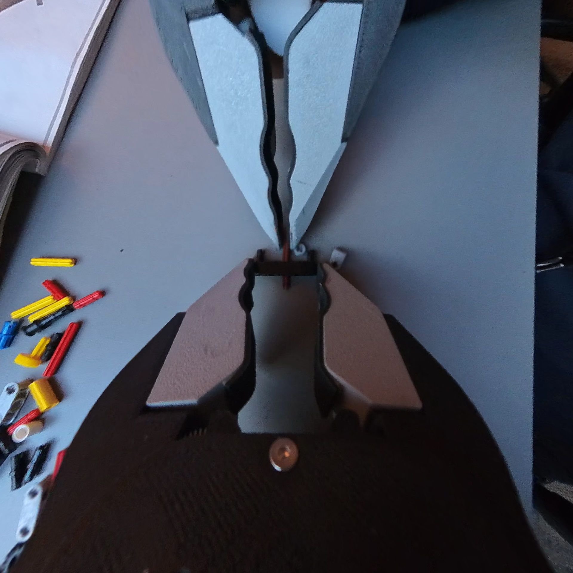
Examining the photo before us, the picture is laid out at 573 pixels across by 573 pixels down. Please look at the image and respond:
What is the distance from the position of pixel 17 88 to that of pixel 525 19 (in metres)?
0.392

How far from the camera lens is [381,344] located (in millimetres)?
80

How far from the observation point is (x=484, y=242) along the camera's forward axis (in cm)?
16.3

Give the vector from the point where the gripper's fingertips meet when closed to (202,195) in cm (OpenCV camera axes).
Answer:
(-5.6, -4.7, 0.9)

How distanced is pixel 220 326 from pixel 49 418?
131 mm

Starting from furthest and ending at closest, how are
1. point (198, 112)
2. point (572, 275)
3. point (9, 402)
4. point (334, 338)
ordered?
point (572, 275) > point (9, 402) > point (198, 112) > point (334, 338)

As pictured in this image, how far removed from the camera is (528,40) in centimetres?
19.5

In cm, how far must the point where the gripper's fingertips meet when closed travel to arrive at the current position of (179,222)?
7.5

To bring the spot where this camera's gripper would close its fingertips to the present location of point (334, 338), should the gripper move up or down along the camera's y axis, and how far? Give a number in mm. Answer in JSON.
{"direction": "down", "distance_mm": 33}

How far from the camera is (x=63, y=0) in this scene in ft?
0.585

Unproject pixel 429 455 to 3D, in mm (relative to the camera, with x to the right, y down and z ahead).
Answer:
(32, 37, 53)

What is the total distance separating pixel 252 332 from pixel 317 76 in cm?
10.2

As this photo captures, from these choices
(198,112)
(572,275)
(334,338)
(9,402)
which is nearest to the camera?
(334,338)

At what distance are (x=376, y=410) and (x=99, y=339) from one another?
0.512ft

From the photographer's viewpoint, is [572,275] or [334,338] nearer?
[334,338]

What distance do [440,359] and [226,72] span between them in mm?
184

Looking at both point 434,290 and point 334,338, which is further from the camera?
point 434,290

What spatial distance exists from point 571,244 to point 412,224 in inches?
4.62

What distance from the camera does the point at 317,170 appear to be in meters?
0.115

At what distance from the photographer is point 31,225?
0.153m

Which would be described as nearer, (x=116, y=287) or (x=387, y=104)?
(x=116, y=287)

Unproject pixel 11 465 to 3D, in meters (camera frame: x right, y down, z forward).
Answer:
(-0.142, 0.092, 0.124)

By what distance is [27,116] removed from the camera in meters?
0.161

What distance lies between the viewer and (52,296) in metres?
0.142

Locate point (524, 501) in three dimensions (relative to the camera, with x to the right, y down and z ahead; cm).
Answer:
(13.3, 12.0, 13.4)

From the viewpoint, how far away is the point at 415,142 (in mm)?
175

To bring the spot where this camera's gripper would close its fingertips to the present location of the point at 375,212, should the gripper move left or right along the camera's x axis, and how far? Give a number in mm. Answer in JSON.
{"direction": "right", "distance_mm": 61}
